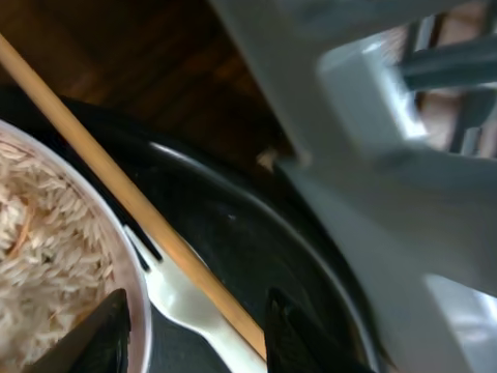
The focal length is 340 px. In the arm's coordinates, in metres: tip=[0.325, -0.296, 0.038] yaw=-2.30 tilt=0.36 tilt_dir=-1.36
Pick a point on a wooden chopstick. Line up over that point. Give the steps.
Wooden chopstick: pixel (116, 178)
Where the gripper would land: (180, 268)
Gap right in the image: about -0.021 m
Gap up in the image: about 0.034 m
Image right, in the arm's axes = (cos(yaw), sin(yaw)) = (cos(-2.30), sin(-2.30)) = (-0.666, -0.746)
Image up, in the arm's axes = (-sin(yaw), cos(yaw)) = (0.746, -0.666)
Move = gap right * image right + gap up * image up = -0.021 * (-0.666, -0.746) + 0.034 * (0.746, -0.666) = (0.039, -0.007) m
Goal = tip + move = (0.325, -0.296) + (0.039, -0.007) = (0.364, -0.303) m
Distance to move = sqrt(0.039^2 + (-0.007)^2) = 0.040 m
Lined up already (within 0.02 m)? 0.040 >= 0.02, so no
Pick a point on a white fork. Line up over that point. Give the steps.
White fork: pixel (184, 310)
Where the gripper would land: (180, 268)
Gap right in the image: about 0.005 m
Gap up in the image: about -0.025 m
Image right, in the arm's axes = (cos(yaw), sin(yaw)) = (cos(-2.30), sin(-2.30)) = (-0.666, -0.746)
Image up, in the arm's axes = (-sin(yaw), cos(yaw)) = (0.746, -0.666)
Move = gap right * image right + gap up * image up = 0.005 * (-0.666, -0.746) + (-0.025) * (0.746, -0.666) = (-0.022, 0.013) m
Goal = tip + move = (0.325, -0.296) + (-0.022, 0.013) = (0.303, -0.283) m
Distance to move = sqrt((-0.022)^2 + 0.013^2) = 0.026 m
Lined up already (within 0.02 m)? 0.026 >= 0.02, so no
